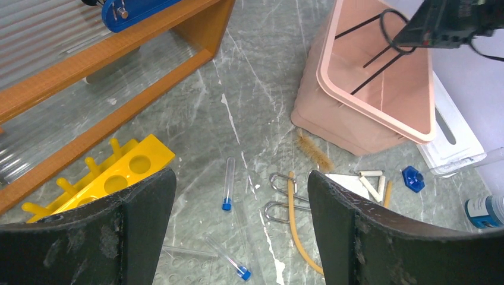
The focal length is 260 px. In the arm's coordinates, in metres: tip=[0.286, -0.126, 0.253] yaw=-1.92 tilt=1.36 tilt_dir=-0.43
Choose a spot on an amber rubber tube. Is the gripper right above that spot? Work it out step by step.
Amber rubber tube: at (310, 261)
Where the gripper would land: (186, 228)
Offset right in the picture ≈ 0.190 m
Offset up in the picture ≈ -0.038 m
Picture right, in the arm's axes = (cos(yaw), sin(yaw)) = (cos(-1.92), sin(-1.92)) = (-0.342, -0.940)
Picture up, in the arm's axes = (-sin(yaw), cos(yaw)) = (0.940, -0.342)
Move = offset right * picture right + offset up * picture up = 0.190 * (-0.342, -0.940) + (-0.038) * (0.940, -0.342) = (-0.101, -0.166) m
New position = tip + move = (0.286, -0.126) + (-0.101, -0.166) = (0.185, -0.292) m
Length of the move = sqrt((-0.101)^2 + (-0.166)^2) = 0.194 m
Lined up (within 0.02 m)? 0.194 >= 0.02, so no
